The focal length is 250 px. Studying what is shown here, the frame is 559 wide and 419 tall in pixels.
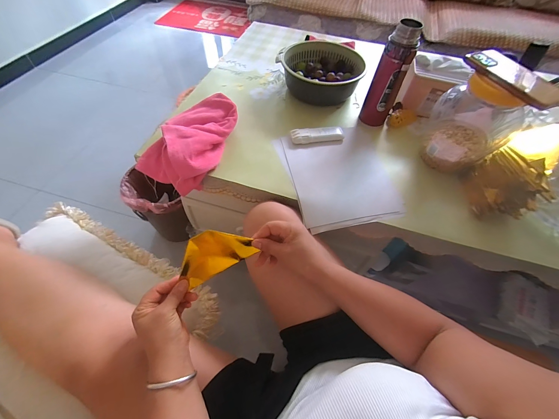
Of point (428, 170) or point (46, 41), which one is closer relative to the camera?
point (428, 170)

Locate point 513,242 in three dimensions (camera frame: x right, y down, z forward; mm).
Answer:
(440, 62, 479)

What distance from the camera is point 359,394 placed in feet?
0.858

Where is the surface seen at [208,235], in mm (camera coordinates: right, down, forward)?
(-112, 41, 399)

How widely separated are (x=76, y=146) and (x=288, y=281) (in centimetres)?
157.0

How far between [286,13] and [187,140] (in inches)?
46.44

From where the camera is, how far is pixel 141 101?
1754 mm

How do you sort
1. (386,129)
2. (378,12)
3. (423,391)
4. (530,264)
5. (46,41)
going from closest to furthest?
1. (423,391)
2. (530,264)
3. (386,129)
4. (378,12)
5. (46,41)

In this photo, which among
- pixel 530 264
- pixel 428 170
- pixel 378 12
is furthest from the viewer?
pixel 378 12

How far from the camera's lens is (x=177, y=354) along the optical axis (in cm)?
35.8

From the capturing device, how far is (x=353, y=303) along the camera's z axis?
386mm

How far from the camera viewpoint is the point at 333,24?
1.285 meters

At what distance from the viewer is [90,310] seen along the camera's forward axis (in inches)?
16.88

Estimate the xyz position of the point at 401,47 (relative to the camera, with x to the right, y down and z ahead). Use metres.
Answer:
(0.243, -0.326, 0.507)

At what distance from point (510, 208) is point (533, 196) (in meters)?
0.049

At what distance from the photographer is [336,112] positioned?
0.678m

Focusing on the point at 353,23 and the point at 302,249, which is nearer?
the point at 302,249

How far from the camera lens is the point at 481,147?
1.625ft

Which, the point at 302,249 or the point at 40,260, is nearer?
the point at 302,249

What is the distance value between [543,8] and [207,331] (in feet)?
7.279

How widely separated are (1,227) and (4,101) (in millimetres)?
1541

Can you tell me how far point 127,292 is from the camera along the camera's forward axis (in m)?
0.504

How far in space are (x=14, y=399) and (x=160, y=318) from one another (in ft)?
1.099
